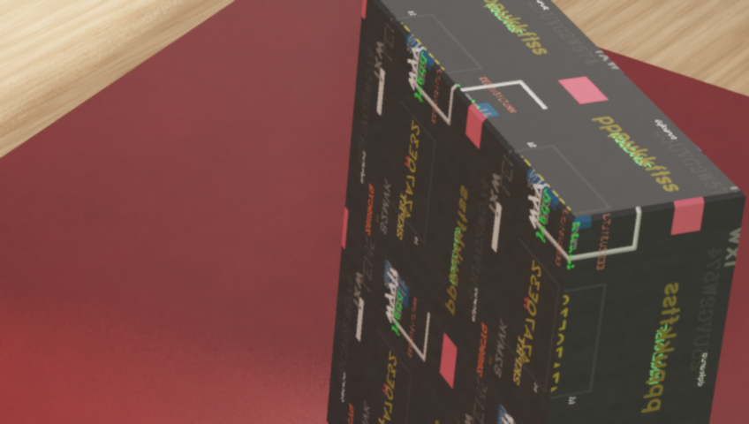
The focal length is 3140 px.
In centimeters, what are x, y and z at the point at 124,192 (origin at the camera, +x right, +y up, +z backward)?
(-6.9, 0.5, -86.9)

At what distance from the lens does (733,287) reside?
851 millimetres

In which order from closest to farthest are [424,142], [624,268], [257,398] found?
[624,268]
[424,142]
[257,398]

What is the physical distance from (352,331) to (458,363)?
53mm

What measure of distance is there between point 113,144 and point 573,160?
34.3cm

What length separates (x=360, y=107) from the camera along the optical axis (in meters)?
0.63

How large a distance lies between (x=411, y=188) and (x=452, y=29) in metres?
0.03

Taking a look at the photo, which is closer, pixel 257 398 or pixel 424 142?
pixel 424 142

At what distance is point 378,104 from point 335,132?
0.29 m

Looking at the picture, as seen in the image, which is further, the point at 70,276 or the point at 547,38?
the point at 70,276

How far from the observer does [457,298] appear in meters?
0.60

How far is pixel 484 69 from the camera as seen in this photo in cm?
59.3

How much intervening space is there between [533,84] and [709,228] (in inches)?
1.93

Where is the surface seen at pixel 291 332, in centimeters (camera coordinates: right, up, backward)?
(-2.1, -3.1, -81.4)

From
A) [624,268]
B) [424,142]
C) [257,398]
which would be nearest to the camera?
[624,268]

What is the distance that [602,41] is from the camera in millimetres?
974

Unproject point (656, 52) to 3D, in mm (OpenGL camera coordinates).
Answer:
(87, 49, -970)

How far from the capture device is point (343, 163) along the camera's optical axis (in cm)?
89.2

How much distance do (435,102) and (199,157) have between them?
0.30 meters

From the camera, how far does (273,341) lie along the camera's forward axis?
810 mm

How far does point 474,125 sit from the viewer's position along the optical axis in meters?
0.58

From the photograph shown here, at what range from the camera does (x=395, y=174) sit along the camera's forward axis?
0.62m

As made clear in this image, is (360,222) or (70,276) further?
(70,276)
